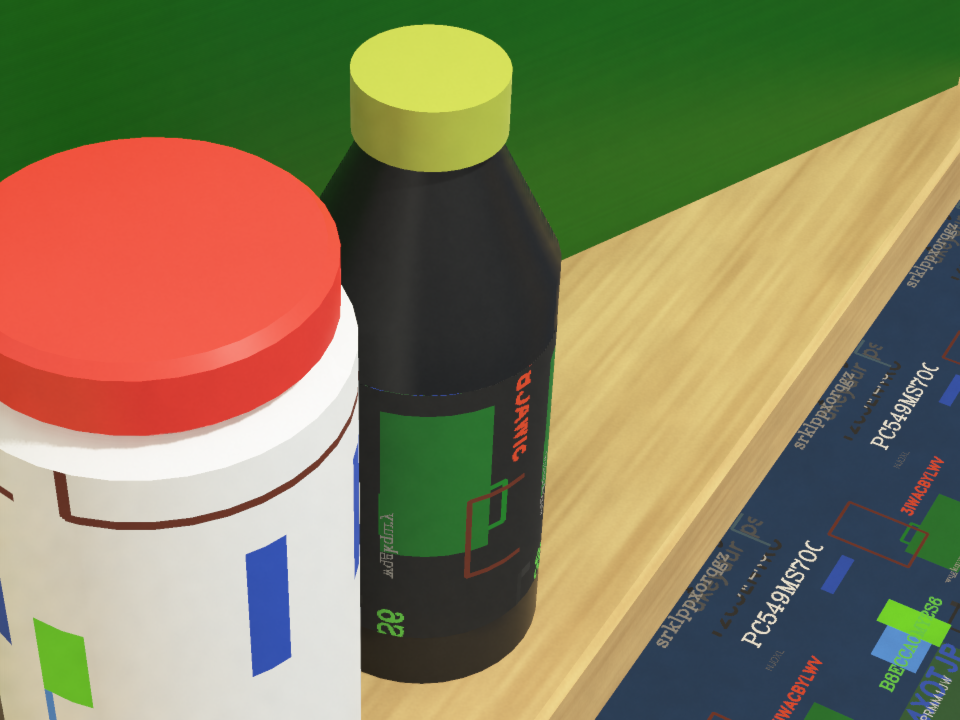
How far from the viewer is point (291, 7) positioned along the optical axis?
453 millimetres

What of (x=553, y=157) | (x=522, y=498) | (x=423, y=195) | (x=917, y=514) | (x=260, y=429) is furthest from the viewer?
(x=917, y=514)

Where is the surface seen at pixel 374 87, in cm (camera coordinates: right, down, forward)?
(-1.9, -4.9, 36.8)

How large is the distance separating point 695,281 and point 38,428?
10.84 inches

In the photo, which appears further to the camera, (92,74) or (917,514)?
(917,514)

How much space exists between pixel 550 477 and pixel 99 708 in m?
0.17

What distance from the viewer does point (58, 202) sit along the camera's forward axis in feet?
1.10

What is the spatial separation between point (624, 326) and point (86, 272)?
0.799 ft

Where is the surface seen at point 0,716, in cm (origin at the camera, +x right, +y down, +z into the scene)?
(-9.9, 7.4, 41.9)

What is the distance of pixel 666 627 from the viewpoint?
1368mm

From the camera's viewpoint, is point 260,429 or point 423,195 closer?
point 260,429

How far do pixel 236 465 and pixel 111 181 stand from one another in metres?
0.06

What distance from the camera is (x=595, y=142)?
0.54m

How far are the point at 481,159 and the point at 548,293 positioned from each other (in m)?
0.03

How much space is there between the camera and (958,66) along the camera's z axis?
2.078ft

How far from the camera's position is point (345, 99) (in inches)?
18.84

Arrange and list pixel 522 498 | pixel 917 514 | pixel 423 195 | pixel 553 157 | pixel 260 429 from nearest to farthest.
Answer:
1. pixel 260 429
2. pixel 423 195
3. pixel 522 498
4. pixel 553 157
5. pixel 917 514

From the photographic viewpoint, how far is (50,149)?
1.421 feet

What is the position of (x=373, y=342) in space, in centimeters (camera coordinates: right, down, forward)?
(-2.0, -0.3, 38.5)

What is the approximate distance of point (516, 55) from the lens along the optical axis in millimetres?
506

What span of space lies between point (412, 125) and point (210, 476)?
0.08 meters

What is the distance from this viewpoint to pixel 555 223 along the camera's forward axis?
0.55m
